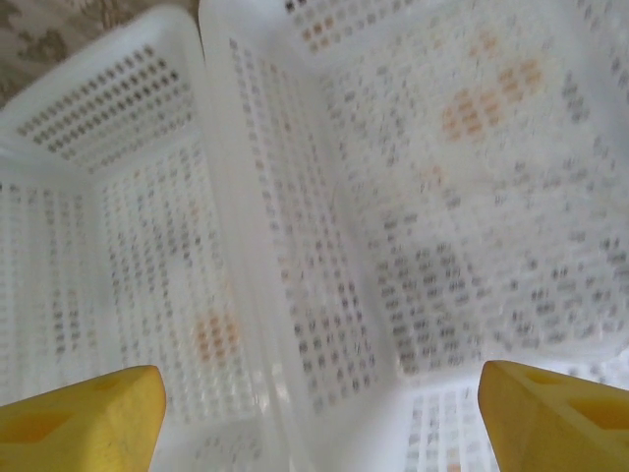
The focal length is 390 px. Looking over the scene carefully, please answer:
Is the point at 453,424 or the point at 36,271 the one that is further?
the point at 36,271

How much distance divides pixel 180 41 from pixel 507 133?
245 mm

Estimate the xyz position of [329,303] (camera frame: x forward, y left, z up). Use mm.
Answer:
(251, -8, -44)

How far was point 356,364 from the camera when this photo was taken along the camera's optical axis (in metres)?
0.250

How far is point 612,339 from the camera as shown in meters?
0.232

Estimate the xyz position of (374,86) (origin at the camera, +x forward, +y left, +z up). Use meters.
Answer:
(0.313, -0.047, 0.122)

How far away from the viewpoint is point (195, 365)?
0.342 meters

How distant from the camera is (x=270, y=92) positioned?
283 mm

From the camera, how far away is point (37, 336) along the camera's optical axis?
1.108 feet

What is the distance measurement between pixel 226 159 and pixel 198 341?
7.30 inches

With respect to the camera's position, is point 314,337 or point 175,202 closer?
point 314,337

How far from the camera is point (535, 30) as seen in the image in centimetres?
27.3

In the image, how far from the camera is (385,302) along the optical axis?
0.286 metres

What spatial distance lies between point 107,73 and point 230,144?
0.525 feet

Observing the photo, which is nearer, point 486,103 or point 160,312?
point 486,103

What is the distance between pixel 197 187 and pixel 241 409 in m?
0.205

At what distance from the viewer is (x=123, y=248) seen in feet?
1.295

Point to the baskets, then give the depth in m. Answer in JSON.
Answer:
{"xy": [236, 198], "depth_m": 0.229}
